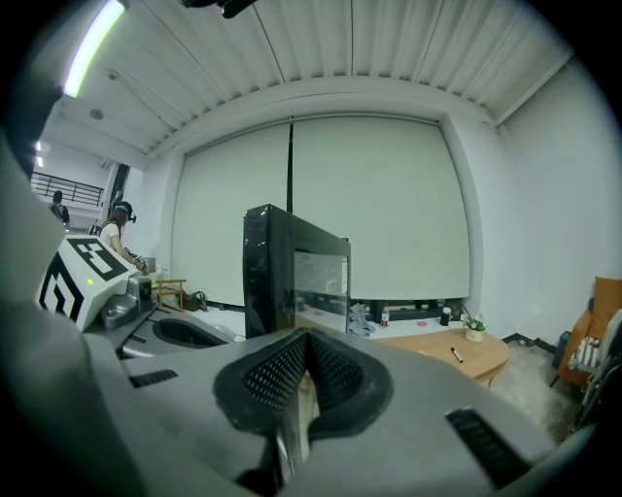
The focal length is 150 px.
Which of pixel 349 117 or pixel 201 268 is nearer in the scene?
pixel 349 117

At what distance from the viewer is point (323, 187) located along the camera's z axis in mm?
1285

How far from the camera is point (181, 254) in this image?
1.522m

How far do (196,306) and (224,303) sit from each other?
16.80 inches

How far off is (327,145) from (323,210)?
27.43 inches

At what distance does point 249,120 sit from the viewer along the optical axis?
127.5 cm

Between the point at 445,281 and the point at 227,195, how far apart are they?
7.808 feet

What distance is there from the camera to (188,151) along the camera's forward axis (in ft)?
4.852

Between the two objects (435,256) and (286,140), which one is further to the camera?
(286,140)

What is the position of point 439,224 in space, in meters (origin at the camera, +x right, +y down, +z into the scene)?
(1.197, -0.257, 1.096)

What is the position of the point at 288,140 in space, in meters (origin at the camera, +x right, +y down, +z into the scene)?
(-0.241, -1.186, 1.321)

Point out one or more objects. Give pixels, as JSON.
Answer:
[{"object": "door", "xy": [293, 277]}]

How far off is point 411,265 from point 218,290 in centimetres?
197.9

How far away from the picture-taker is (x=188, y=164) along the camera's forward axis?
4.941 feet

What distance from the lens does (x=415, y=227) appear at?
1144mm

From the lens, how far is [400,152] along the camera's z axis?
1.152 metres

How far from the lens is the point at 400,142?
1149 millimetres
